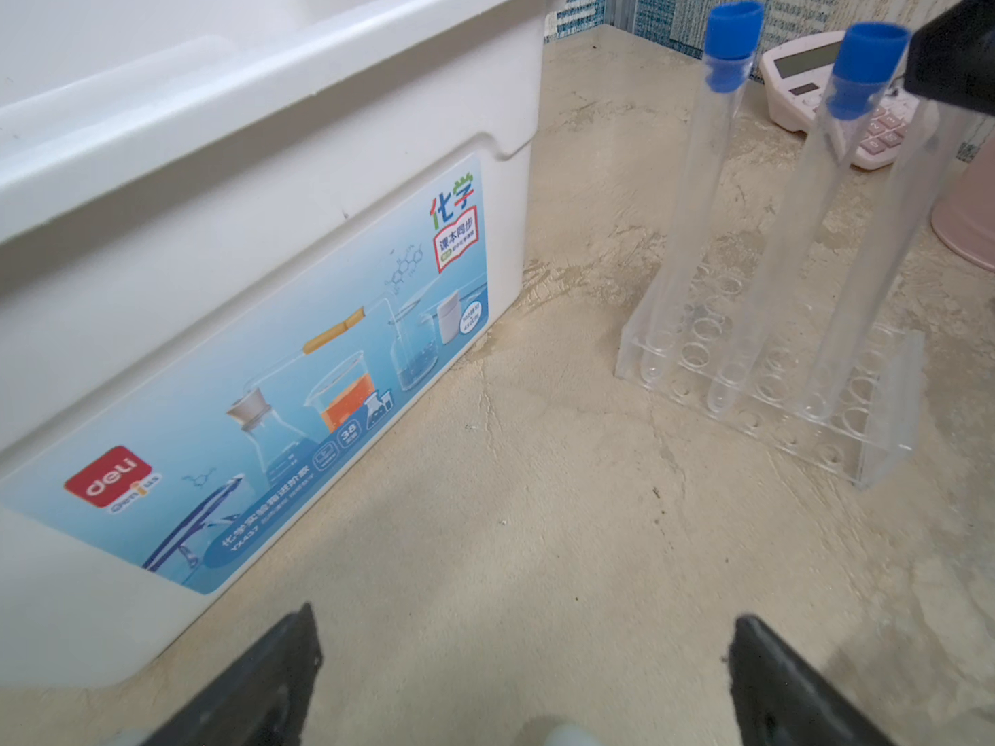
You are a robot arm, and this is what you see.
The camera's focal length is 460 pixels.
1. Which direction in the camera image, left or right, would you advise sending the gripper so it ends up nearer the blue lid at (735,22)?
Right.
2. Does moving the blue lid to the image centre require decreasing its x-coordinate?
Yes.
